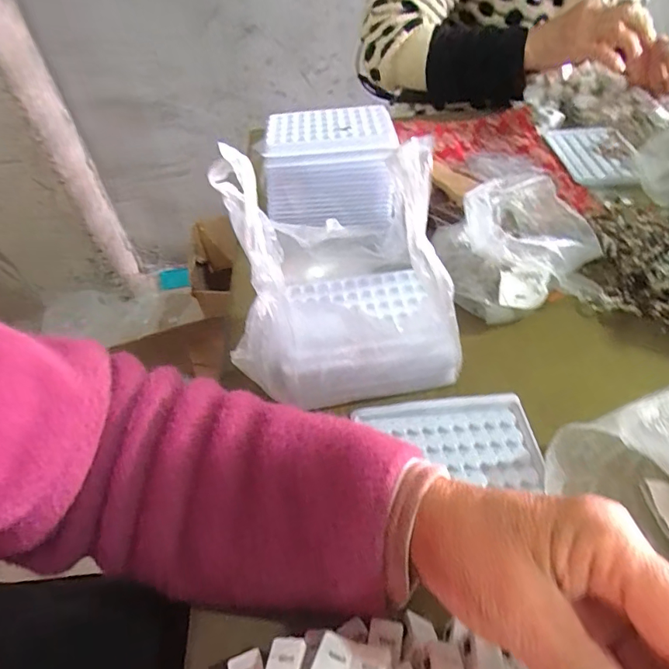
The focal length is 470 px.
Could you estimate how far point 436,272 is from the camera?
281 millimetres

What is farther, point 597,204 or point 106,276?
point 106,276

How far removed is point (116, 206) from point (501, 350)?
1411 mm

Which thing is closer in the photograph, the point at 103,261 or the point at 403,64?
the point at 403,64

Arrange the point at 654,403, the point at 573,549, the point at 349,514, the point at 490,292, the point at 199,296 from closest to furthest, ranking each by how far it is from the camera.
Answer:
the point at 573,549 < the point at 349,514 < the point at 654,403 < the point at 490,292 < the point at 199,296

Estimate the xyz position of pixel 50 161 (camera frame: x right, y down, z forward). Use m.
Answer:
(-0.728, -0.444, 1.194)

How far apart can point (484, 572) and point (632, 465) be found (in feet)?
0.64

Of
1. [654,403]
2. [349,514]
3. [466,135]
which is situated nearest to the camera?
[349,514]

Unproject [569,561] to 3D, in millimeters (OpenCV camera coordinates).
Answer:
(87, 84, 172)

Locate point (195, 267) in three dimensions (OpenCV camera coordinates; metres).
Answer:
(-0.369, -0.179, 1.244)

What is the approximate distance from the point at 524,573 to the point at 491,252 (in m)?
0.26

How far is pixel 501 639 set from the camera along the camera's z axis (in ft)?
0.55

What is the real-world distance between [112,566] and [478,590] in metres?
0.21

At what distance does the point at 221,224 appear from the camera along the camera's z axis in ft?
3.99

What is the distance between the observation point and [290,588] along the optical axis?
245mm

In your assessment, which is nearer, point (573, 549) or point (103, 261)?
point (573, 549)

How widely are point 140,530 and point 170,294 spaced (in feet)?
4.54

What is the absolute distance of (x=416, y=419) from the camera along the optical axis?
14.02 inches

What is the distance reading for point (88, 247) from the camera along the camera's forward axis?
1.35 m

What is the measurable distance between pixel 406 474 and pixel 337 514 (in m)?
0.04

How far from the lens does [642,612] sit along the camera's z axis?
156mm

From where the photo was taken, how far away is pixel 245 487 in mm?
236

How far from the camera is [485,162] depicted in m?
0.60
